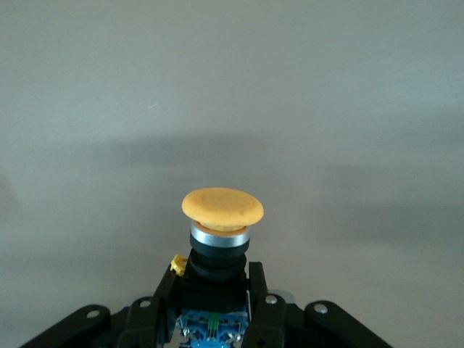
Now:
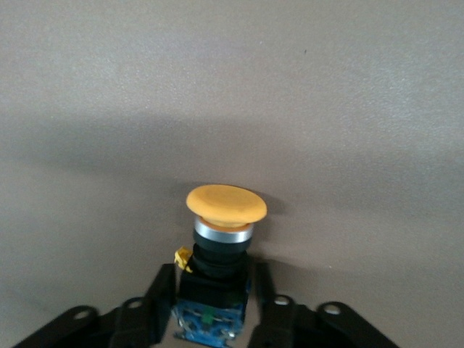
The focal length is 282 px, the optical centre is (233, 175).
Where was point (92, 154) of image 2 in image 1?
[71, 251]
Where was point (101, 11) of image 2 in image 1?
[62, 192]
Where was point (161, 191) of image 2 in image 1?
[104, 264]
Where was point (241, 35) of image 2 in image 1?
[120, 196]
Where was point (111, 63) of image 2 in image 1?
[71, 212]
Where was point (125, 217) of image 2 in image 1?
[91, 277]
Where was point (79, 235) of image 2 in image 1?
[73, 289]
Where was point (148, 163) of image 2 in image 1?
[96, 252]
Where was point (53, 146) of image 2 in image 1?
[53, 250]
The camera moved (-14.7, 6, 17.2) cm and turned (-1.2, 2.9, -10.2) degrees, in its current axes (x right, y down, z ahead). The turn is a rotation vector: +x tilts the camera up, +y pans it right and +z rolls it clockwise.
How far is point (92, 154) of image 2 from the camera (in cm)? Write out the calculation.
In image 1: (71, 251)
Lens distortion: small
Without the rotation = (71, 251) rotated by (1.2, -2.9, 10.2) degrees = (41, 215)
Disparity in y = 215 − 154 = 61 px
Pixels from centre = 215 − 175 = 40 px
Depth = (focal length × move down − pixels from centre × move ahead) / disparity = (282 × 6 − 40 × 17.2) / 61 = (1692 − 688) / 61 = 1004 / 61 = 16.5 cm
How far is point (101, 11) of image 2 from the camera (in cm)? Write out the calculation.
In image 1: (62, 192)
Lens distortion: small
Without the rotation = (62, 192) rotated by (1.2, -2.9, 10.2) degrees = (42, 154)
Disparity in y = 154 − 11 = 143 px
Pixels from centre = 154 − 175 = -21 px
Depth = (focal length × move down − pixels from centre × move ahead) / disparity = (282 × 6 − (-21) × 17.2) / 143 = (1692 − (-361.2)) / 143 = 2053.2 / 143 = 14.4 cm
